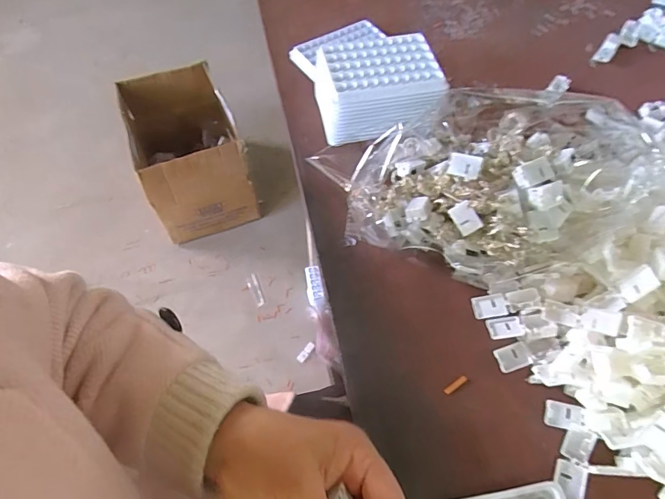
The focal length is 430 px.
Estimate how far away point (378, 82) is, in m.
0.48
